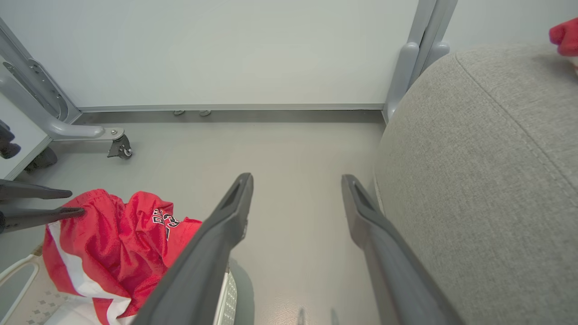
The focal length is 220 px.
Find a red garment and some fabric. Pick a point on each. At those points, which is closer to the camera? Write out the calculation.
Red garment: at (113, 248), depth ~ 28.1 cm
Fabric: at (476, 169), depth ~ 17.9 cm
Comparison: 17.9 < 28.1
Closer to the camera: fabric
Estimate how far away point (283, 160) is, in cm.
58.9
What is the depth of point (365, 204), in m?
0.090
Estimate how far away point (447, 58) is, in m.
0.266
